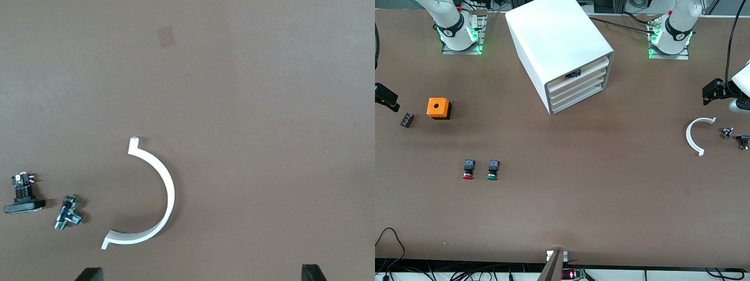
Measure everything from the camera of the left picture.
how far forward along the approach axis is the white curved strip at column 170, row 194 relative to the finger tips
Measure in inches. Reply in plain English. Counting only the direction the gripper points, the white curved strip at column 170, row 194 is ahead of the jaw tips by 14.9 inches.
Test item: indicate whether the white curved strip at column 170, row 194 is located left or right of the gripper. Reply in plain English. In the photo, the white curved strip at column 170, row 194 is found to the left of the gripper.
